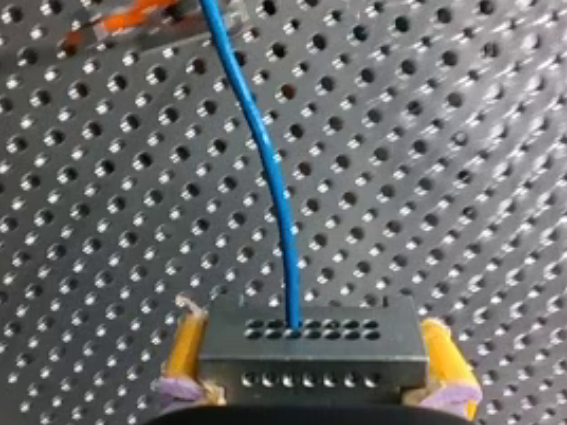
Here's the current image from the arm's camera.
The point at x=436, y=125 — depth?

That's 32.2 cm.

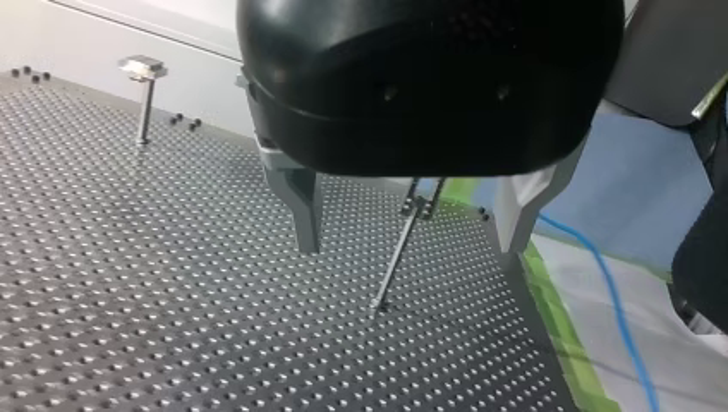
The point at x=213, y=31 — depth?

That's 136.0 cm.

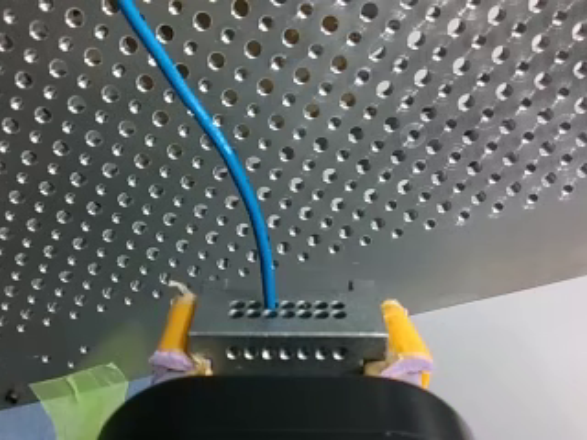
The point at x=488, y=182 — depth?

That's 32.5 cm.

